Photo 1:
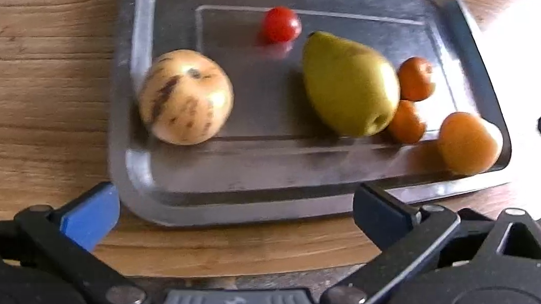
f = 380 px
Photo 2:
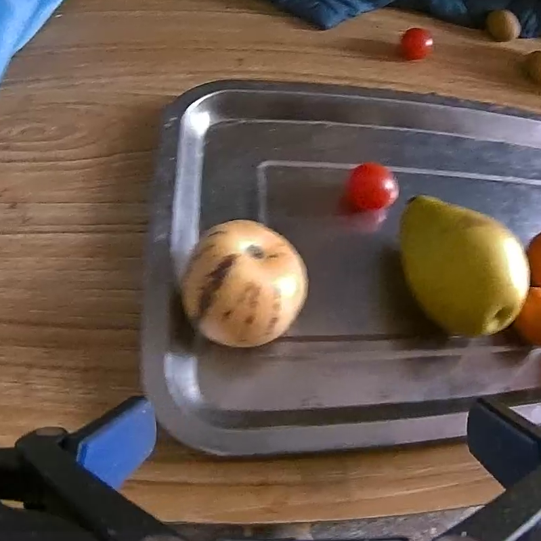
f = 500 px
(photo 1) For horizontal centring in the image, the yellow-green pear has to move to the left.
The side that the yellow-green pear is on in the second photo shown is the right.
